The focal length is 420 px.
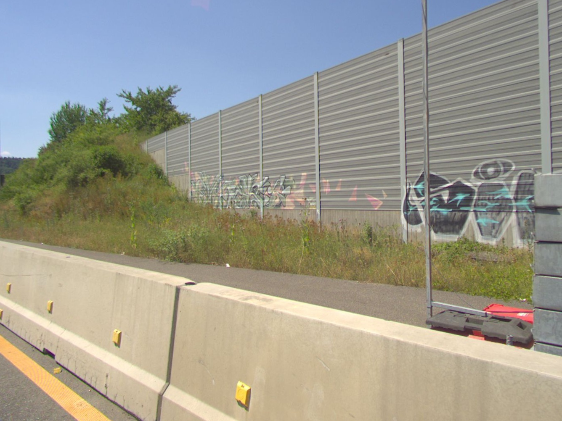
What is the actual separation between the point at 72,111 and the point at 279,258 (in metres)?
56.9

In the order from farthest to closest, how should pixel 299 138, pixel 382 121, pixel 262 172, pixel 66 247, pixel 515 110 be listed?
1. pixel 262 172
2. pixel 299 138
3. pixel 66 247
4. pixel 382 121
5. pixel 515 110

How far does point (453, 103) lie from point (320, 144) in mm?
5529

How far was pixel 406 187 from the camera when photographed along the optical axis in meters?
12.1

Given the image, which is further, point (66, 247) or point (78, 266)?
point (66, 247)

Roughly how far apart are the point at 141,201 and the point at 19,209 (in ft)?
27.1

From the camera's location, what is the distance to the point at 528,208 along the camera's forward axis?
30.8 ft

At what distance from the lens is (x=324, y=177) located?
49.8 feet

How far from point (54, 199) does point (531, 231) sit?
928 inches

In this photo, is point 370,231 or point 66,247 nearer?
point 370,231

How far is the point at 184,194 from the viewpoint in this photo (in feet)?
82.0

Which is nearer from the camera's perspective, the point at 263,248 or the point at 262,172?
the point at 263,248

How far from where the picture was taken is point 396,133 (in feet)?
40.6

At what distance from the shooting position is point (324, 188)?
49.9 ft

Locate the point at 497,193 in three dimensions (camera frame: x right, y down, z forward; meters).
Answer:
(5.25, -0.39, 9.90)

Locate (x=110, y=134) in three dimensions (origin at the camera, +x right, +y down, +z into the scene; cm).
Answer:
(-1306, -572, 3294)

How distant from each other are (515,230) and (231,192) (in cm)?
1407

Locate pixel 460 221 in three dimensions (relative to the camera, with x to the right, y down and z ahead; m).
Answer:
(4.69, 0.29, 10.75)

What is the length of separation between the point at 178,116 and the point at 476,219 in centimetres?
3525

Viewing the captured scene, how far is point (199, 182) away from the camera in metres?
24.1

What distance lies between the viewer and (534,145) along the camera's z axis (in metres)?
9.15

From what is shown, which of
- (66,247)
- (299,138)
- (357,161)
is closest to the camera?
(357,161)

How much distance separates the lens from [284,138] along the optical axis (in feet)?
56.3
